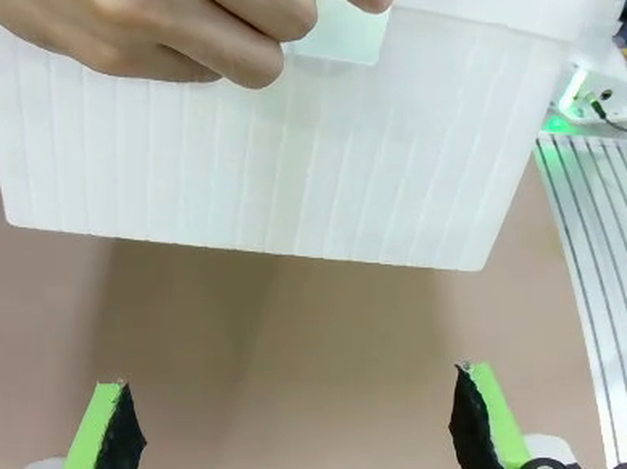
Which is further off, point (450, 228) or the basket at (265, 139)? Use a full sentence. Measured from the camera, the farther of point (450, 228) and the basket at (265, 139) is point (450, 228).
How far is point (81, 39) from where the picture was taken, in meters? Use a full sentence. Measured from the camera, point (81, 39) is 0.148 m away.
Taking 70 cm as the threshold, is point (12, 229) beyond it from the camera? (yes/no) no
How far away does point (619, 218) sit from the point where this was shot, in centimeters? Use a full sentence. Point (619, 218) is at a depth of 74.9 cm.
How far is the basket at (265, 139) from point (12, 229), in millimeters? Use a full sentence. As the crow flies, the basket at (265, 139) to point (12, 229) is 349 mm.
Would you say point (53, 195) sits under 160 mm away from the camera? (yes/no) no
